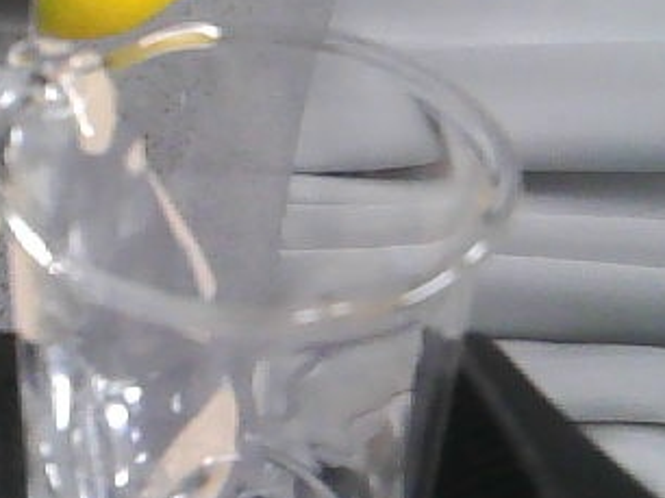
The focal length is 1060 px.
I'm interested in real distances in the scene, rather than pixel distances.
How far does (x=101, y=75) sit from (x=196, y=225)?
0.04 meters

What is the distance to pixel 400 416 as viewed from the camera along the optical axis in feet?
0.38

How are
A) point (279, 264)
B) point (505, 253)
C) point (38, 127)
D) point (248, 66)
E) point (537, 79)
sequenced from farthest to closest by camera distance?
1. point (537, 79)
2. point (505, 253)
3. point (279, 264)
4. point (248, 66)
5. point (38, 127)

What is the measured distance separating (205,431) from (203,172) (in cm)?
7.1

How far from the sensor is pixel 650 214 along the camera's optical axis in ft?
2.17

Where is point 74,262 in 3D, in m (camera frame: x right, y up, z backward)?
(-0.025, -0.001, -0.101)

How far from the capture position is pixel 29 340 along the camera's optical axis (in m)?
0.11

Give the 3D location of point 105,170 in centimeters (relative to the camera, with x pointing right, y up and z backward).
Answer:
(-3.1, 1.1, -14.3)

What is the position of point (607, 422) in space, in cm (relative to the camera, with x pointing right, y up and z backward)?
(14.3, -9.0, -59.2)

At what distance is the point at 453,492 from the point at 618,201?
23.36 inches

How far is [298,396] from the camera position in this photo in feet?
0.35

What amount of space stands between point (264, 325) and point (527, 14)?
2.175ft

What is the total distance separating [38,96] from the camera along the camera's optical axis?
0.419 feet

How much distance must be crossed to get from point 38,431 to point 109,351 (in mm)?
16

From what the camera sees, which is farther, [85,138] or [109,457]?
[85,138]

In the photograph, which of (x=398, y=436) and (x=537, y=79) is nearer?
(x=398, y=436)

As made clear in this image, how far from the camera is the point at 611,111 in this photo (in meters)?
0.67

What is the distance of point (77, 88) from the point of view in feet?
0.45

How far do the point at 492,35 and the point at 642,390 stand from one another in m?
0.26

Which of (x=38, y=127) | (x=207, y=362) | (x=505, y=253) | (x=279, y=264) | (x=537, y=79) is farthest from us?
(x=537, y=79)

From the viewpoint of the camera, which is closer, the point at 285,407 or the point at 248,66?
the point at 285,407

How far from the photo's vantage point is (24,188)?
0.12 m

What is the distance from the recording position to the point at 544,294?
0.63 metres
